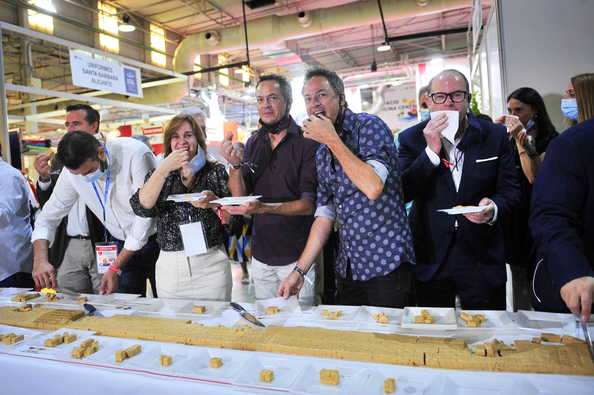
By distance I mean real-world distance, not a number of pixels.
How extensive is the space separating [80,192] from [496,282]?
226 centimetres

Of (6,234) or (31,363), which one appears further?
(6,234)

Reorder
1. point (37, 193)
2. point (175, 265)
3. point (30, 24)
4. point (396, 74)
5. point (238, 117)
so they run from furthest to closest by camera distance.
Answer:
point (238, 117)
point (396, 74)
point (30, 24)
point (37, 193)
point (175, 265)

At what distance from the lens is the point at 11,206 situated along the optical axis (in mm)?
2420

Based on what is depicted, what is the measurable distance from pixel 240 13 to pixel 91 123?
8.00 m

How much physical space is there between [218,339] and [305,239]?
3.12 ft

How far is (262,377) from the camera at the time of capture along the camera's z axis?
3.49ft

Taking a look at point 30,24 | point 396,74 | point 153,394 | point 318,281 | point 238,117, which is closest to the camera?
point 153,394

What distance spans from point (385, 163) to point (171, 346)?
1.00 metres

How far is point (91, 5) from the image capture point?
891 centimetres

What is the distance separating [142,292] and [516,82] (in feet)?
10.2

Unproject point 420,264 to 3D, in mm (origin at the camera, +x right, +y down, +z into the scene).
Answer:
(559, 301, 1875)

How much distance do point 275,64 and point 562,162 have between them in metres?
13.7

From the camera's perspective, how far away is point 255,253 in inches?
88.3

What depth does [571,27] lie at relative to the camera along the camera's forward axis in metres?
3.04

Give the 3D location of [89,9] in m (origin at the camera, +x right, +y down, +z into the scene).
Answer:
(-4.47, -4.04, 8.95)

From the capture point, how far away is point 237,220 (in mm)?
2123

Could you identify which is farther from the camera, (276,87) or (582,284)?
(276,87)

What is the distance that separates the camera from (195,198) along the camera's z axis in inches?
72.7

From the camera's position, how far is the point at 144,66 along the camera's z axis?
7.42 meters

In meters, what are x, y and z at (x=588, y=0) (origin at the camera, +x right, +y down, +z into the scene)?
(2.09, -1.41, 2.98)

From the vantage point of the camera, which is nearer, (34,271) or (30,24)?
(34,271)

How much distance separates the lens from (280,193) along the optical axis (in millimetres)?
2199
